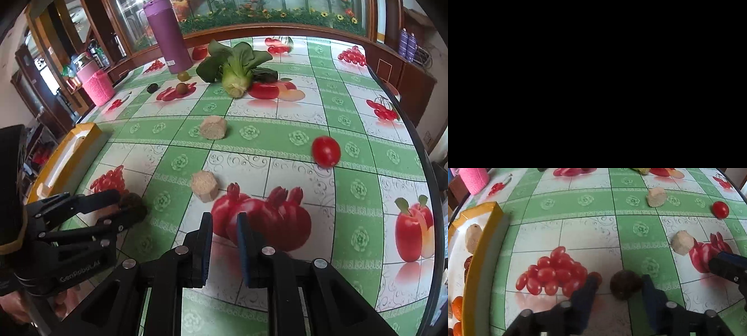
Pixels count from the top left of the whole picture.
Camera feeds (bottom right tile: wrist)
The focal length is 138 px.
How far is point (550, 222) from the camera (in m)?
0.161
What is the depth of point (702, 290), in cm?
12.7
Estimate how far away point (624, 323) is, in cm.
10.9
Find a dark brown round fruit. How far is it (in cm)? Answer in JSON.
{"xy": [624, 284], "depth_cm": 11.0}
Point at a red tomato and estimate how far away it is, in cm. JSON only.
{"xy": [720, 209], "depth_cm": 17.6}
